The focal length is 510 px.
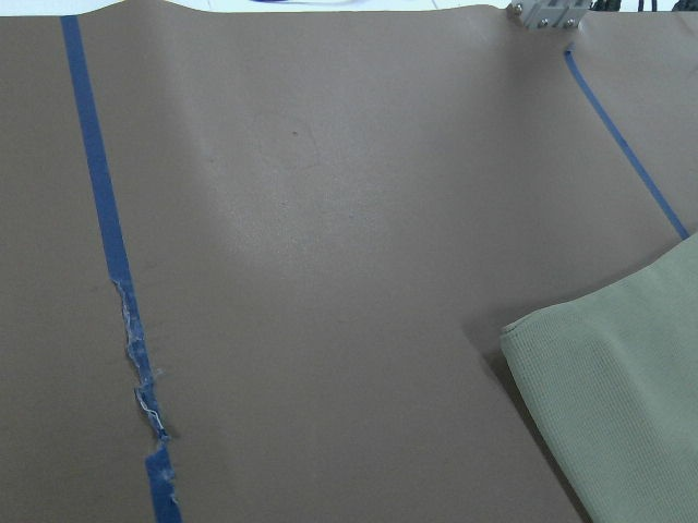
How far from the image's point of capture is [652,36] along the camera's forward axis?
521 millimetres

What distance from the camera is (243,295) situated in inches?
10.74

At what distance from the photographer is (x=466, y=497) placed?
10.01 inches

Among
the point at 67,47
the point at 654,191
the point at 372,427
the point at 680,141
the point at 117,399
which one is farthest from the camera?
the point at 680,141

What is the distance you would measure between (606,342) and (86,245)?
1.015ft

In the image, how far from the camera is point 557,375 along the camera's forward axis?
0.977ft

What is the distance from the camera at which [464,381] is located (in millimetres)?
284

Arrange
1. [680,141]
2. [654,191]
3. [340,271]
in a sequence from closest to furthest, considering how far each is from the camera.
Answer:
1. [340,271]
2. [654,191]
3. [680,141]

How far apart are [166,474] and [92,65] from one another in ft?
0.82

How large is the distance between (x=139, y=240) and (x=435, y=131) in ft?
0.72

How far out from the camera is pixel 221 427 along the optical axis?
0.786 ft

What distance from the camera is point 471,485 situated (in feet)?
0.85

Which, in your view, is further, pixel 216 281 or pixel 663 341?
pixel 663 341

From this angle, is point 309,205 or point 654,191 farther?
point 654,191

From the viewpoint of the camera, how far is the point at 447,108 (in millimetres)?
385

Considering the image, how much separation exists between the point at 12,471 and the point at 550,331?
284mm

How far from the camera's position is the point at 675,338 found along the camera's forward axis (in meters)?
0.34

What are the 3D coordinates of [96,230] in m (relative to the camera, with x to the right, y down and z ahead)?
(-0.134, -0.018, 0.268)

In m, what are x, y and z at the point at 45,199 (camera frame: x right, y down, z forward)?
(-0.161, -0.034, 0.268)

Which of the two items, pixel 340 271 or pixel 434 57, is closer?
pixel 340 271

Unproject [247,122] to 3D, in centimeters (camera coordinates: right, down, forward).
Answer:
(-6.6, -9.2, 32.8)

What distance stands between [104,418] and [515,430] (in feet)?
0.69

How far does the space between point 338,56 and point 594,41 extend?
0.27 meters
